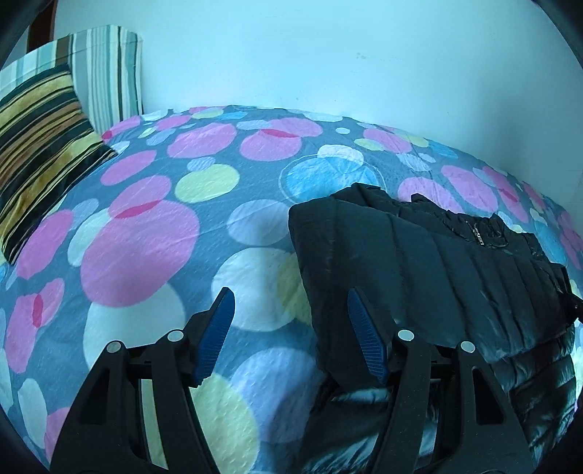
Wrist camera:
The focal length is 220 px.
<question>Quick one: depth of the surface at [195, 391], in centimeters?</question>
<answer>12.5</answer>
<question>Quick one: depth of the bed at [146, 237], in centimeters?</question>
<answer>22.9</answer>
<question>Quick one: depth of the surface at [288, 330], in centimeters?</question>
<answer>17.2</answer>
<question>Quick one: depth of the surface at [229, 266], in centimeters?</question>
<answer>21.2</answer>
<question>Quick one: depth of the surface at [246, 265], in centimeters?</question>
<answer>21.4</answer>
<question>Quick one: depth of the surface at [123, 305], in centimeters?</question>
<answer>16.4</answer>
